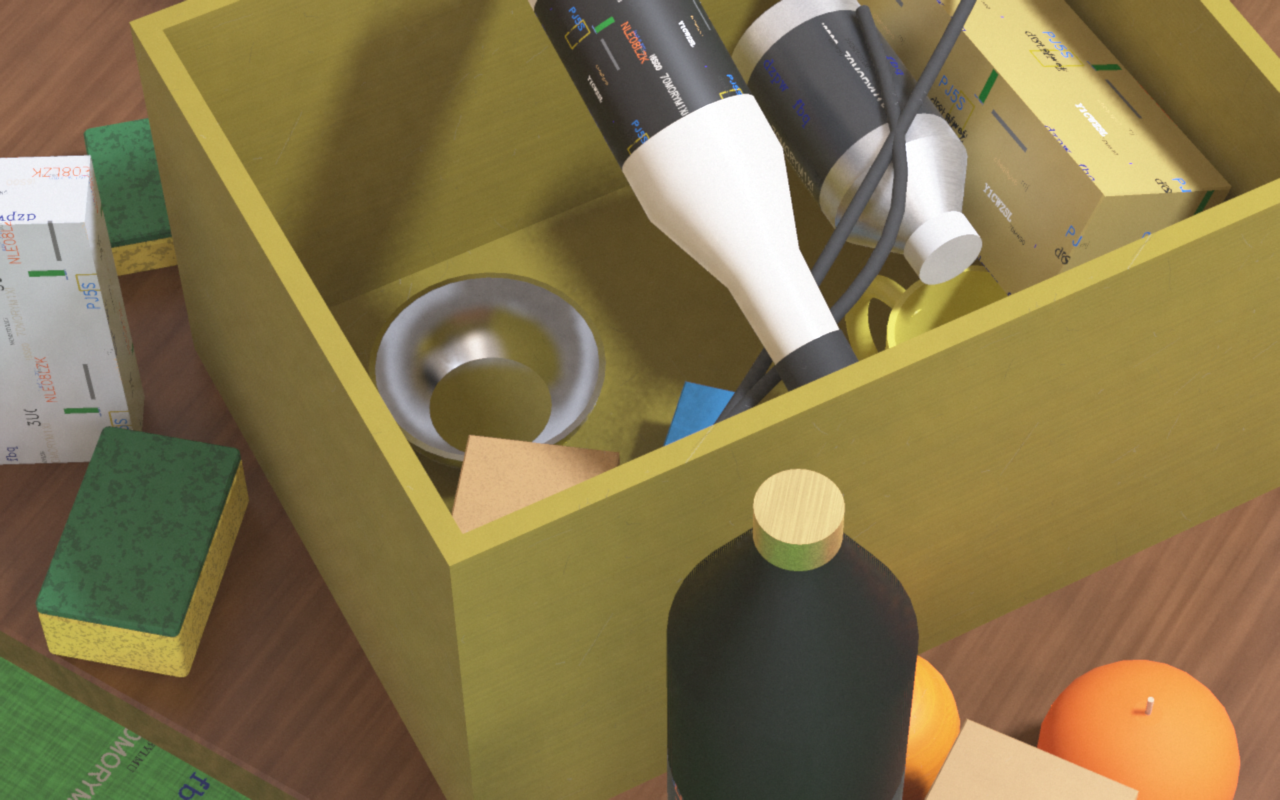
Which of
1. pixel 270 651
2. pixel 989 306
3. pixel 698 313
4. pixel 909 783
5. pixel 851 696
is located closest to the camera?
pixel 851 696

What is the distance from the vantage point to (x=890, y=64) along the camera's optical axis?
1375 mm

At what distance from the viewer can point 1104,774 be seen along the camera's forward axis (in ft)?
4.24

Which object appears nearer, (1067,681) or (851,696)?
(851,696)

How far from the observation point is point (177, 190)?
138.1 centimetres

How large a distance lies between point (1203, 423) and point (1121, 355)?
0.09m

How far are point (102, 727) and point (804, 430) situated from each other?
134.5cm

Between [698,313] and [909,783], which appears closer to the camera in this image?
[909,783]

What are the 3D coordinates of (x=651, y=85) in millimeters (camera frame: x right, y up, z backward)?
(4, 123, -1275)

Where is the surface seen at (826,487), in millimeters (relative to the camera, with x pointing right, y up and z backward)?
(62, -29, -1079)

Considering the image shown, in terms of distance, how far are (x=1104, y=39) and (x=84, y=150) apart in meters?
0.50

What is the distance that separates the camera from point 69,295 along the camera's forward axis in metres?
1.37

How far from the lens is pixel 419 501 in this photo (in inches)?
46.75

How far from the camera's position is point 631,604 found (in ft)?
4.11

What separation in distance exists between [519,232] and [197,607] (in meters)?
0.26

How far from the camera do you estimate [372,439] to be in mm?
1208

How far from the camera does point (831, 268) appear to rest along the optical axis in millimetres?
1526
